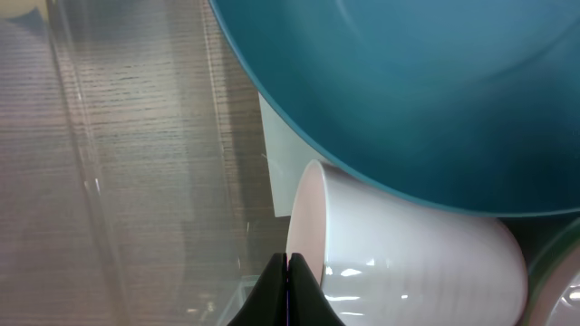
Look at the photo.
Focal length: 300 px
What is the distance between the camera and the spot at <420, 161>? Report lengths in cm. Maybe 11.7cm.
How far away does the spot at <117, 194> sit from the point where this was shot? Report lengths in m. It's 0.176m away.
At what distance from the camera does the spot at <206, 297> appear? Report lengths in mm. It's roughly 185mm from the lens.
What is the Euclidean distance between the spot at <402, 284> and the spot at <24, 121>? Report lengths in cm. Roughly 21.7cm in a straight line.
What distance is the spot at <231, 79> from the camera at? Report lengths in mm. 161mm, roughly.
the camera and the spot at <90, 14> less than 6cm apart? No.
